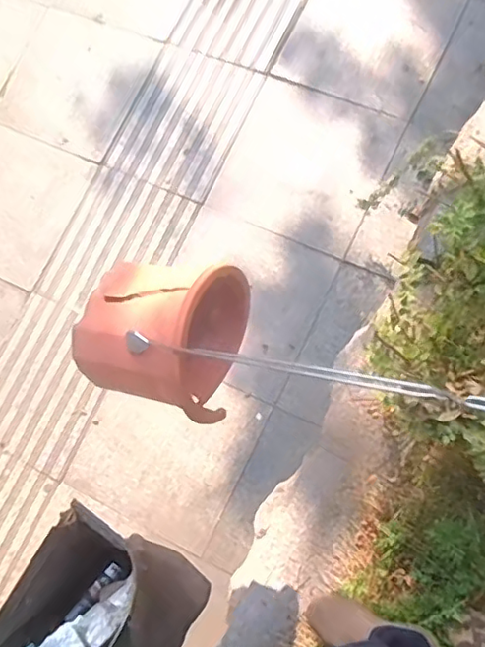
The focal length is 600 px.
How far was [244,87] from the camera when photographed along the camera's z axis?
1.893 metres

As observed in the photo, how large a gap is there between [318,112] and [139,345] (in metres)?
1.279

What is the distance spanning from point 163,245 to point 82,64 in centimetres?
59.2

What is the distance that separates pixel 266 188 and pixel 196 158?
0.754 ft

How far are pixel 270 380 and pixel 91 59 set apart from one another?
1.092 meters

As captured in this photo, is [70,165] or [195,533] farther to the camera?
[70,165]

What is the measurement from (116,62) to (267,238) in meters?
0.708

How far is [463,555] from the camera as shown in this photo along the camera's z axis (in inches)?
43.44

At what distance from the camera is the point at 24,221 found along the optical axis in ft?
5.718

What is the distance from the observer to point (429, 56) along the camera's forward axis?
6.357ft

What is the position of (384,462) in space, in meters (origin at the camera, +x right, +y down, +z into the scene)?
(0.300, 0.295, 1.247)

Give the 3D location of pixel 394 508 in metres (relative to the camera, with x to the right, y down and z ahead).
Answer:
(0.301, 0.366, 1.154)

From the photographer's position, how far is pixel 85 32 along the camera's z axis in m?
1.887

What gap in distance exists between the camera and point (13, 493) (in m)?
1.525

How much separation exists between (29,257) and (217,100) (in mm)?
732

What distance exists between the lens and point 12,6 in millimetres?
1873

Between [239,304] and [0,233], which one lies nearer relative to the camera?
[239,304]

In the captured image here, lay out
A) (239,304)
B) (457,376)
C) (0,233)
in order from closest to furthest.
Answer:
(239,304)
(457,376)
(0,233)

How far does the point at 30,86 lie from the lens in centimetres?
184.8

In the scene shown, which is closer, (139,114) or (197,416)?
(197,416)

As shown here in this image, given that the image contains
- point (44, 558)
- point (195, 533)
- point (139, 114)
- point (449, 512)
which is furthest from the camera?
point (139, 114)

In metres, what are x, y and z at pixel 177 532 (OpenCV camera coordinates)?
(-0.164, 0.530, 1.485)

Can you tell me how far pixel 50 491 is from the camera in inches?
60.10
